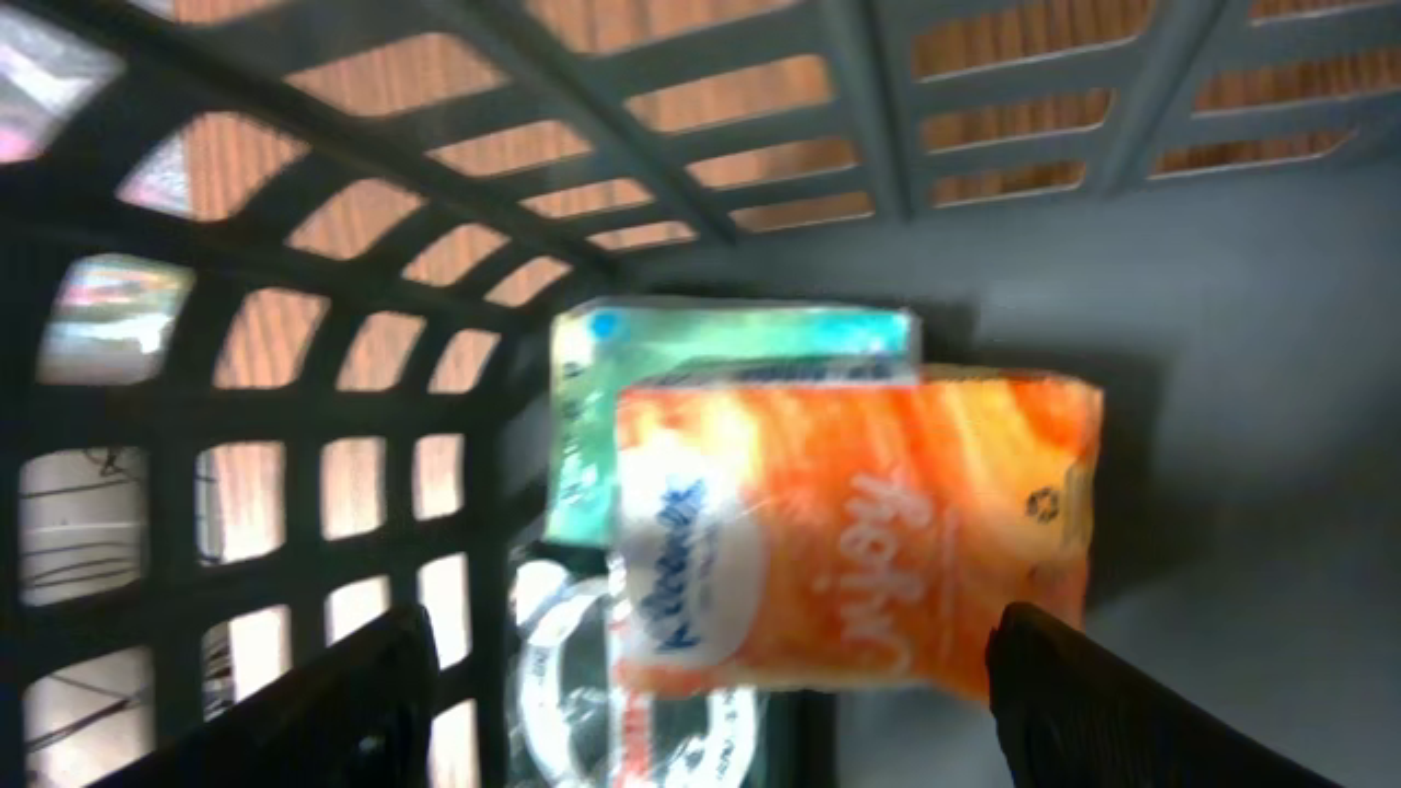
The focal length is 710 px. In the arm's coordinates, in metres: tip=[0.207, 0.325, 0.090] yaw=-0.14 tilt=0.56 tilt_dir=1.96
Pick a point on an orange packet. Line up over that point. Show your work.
Orange packet: pixel (848, 515)
Going straight down, the gripper lands at: (729, 614)
Gap right in the image ≈ 0.017 m
Gap up in the image ≈ 0.016 m
Image right, in the arm's axes = (cos(yaw), sin(yaw)) = (cos(-0.14), sin(-0.14)) = (0.990, -0.140)
Image up, in the arm's axes = (-sin(yaw), cos(yaw)) = (0.140, 0.990)
Move = gap right * image right + gap up * image up = 0.017 * (0.990, -0.140) + 0.016 * (0.140, 0.990) = (0.019, 0.013) m
Goal = tip + move = (0.207, 0.325) + (0.019, 0.013) = (0.226, 0.338) m
Distance to move = sqrt(0.019^2 + 0.013^2) = 0.023 m
Already lined up (within 0.02 m)? 0.023 >= 0.02, so no
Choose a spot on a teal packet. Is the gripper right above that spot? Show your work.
Teal packet: pixel (624, 340)
Going straight down, the gripper lands at: (729, 614)
Gap right in the image ≈ -0.030 m
Gap up in the image ≈ 0.046 m
Image right, in the arm's axes = (cos(yaw), sin(yaw)) = (cos(-0.14), sin(-0.14)) = (0.990, -0.140)
Image up, in the arm's axes = (-sin(yaw), cos(yaw)) = (0.140, 0.990)
Move = gap right * image right + gap up * image up = -0.030 * (0.990, -0.140) + 0.046 * (0.140, 0.990) = (-0.023, 0.050) m
Goal = tip + move = (0.207, 0.325) + (-0.023, 0.050) = (0.184, 0.375) m
Distance to move = sqrt((-0.023)^2 + 0.050^2) = 0.055 m
Lined up (within 0.02 m)? 0.055 >= 0.02, so no
